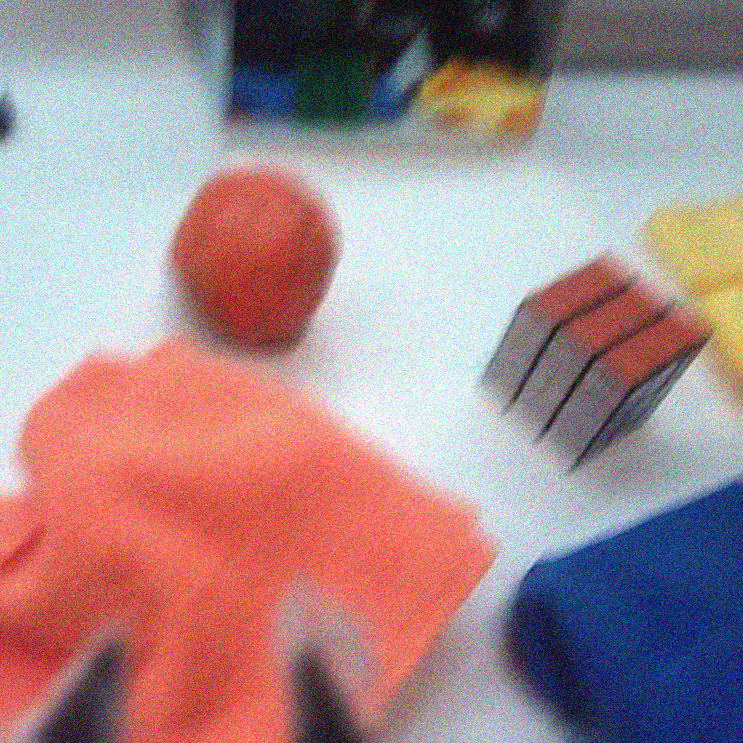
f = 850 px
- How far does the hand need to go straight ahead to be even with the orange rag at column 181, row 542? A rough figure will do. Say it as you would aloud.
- thirteen centimetres
